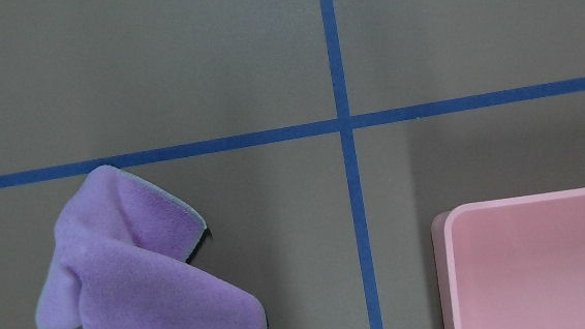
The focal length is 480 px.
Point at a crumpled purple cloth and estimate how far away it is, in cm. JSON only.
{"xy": [135, 288], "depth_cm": 31.6}
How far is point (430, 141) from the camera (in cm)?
37.2
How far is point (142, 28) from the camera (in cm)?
37.8
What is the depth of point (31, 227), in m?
0.387
